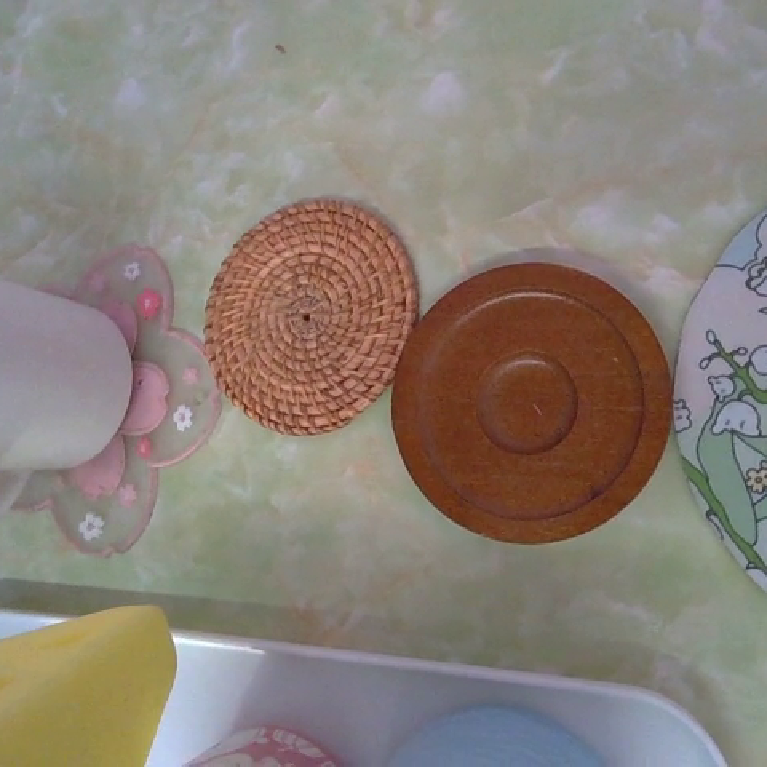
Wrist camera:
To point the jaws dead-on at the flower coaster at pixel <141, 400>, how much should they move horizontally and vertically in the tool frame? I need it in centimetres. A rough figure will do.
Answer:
16 centimetres left; 6 centimetres down
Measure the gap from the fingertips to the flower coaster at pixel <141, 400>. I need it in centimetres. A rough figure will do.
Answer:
27 centimetres
